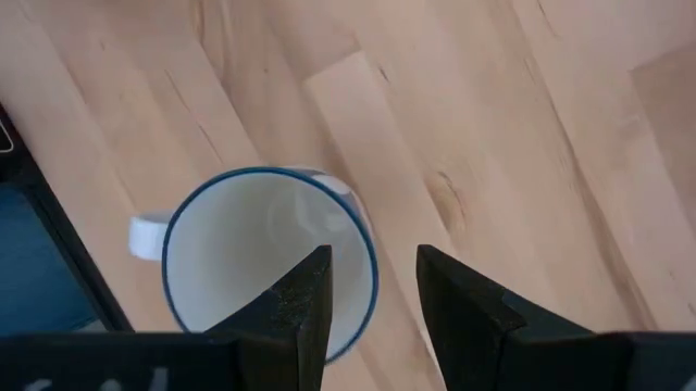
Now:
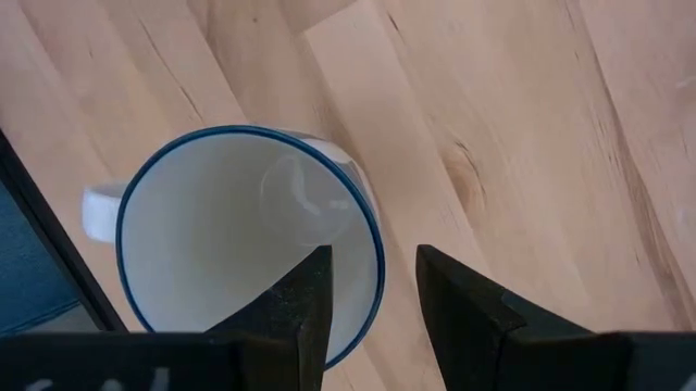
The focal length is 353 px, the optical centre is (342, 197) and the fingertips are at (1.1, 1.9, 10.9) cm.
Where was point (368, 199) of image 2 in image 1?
[365, 222]
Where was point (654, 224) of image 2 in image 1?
[610, 242]
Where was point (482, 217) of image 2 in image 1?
[462, 236]
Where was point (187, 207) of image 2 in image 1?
[215, 230]
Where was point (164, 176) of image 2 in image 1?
[203, 208]
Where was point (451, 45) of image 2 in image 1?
[433, 92]
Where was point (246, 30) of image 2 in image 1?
[257, 79]
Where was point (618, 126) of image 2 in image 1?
[574, 159]
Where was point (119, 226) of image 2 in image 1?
[165, 246]
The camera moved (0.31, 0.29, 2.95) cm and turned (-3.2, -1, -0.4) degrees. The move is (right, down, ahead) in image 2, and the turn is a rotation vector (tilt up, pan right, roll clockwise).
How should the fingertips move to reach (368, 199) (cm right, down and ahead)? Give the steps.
In image 1: (365, 222)
Lens distortion: small
Corrected for the turn = (365, 222) rotated by (3.2, 1, 0.4) degrees = (371, 202)
Parallax in x = 371 - 368 = 3 px, too small to triangulate
Depth by eye ≈ 12.5 cm
Right of the camera = (x - centre x) * depth / focal length = (368 - 342) * 12.5 / 353 = 0.9 cm
Down from the camera = (y - centre y) * depth / focal length = (199 - 197) * 12.5 / 353 = 0.1 cm
From the fingertips = (right, down, depth) - fingertips = (0.9, 0.1, 12.5) - (1.1, 1.9, 10.9) = (-0.2, -1.8, 1.6) cm
Between the fingers? no
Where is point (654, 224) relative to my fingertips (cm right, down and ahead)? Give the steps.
In image 1: (610, 242)
Lens distortion: small
Corrected for the turn = (610, 242) rotated by (3.2, 1, 0.4) degrees = (618, 224)
Parallax in x = 618 - 654 = -36 px
Pixels from centre = 618 - 342 = 276 px
Depth = (focal length * move right - pixels from centre * move ahead) / parallax = (353 * 0.31 - 276 * 2.95) / (-36) = (109.43 - 814.2) / (-36) = -704.77 / (-36) = 19.6 cm
Right of the camera ≈ 17.5 cm
Down from the camera ≈ 1.5 cm
From the fingertips = (right, down, depth) - fingertips = (17.5, 1.5, 19.6) - (1.1, 1.9, 10.9) = (16.4, -0.4, 8.7) cm
Between the fingers? no
